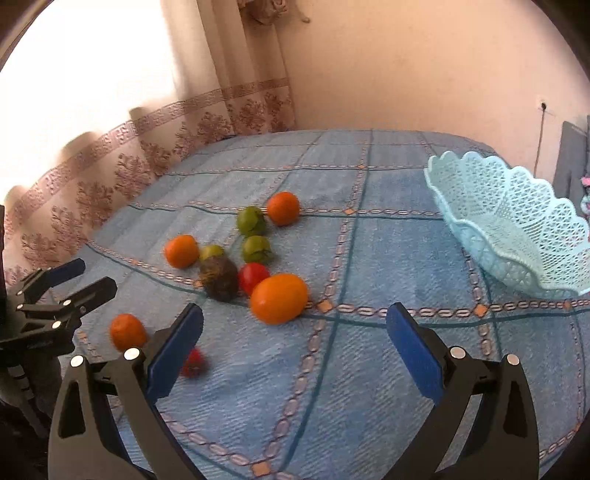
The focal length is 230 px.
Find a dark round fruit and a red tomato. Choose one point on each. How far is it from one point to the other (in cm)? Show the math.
Dark round fruit: pixel (218, 276), depth ≈ 17.9 cm
Red tomato: pixel (253, 274), depth ≈ 18.1 cm
Offset across the image ≈ 2.9 cm
Depth offset = 18.1 - 17.9 = 0.2 cm
Straight-line distance = √(offset across the image² + depth offset²) = √(2.9² + 0.2²) = 2.9 cm
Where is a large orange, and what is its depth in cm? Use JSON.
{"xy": [181, 250], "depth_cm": 22.0}
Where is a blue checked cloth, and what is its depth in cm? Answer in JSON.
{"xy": [316, 397], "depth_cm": 11.7}
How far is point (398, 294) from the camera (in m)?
0.161
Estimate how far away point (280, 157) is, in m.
0.428
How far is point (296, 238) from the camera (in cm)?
23.8
